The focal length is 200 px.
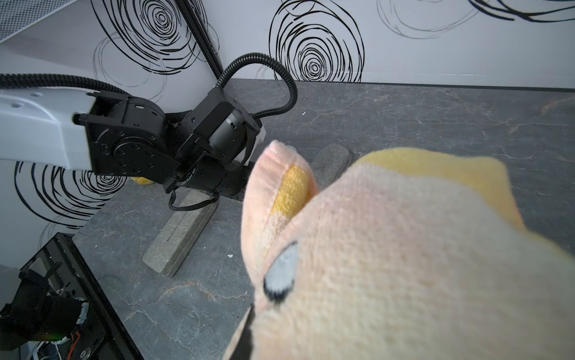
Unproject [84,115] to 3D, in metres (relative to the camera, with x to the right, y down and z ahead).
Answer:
(-0.168, -0.050, 0.171)

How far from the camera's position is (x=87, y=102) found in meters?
0.184

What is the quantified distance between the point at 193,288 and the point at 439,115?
576mm

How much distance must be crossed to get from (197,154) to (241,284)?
223 millimetres

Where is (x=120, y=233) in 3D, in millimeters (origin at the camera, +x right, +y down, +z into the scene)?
(-403, 126, 502)

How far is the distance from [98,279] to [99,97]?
1.436 feet

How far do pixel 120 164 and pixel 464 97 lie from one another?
603 mm

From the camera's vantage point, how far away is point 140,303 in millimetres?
380

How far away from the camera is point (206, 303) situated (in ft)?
1.121

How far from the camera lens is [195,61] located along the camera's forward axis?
0.771m

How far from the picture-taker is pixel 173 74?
721mm

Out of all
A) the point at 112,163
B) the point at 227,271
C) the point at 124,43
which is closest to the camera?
the point at 112,163

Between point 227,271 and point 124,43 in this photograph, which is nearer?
point 227,271

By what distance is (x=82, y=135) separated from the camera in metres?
0.171

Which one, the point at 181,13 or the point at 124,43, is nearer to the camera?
the point at 124,43

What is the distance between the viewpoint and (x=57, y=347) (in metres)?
0.361

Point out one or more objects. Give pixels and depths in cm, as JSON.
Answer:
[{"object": "cloth", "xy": [405, 249], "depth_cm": 4.9}]

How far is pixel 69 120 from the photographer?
164mm
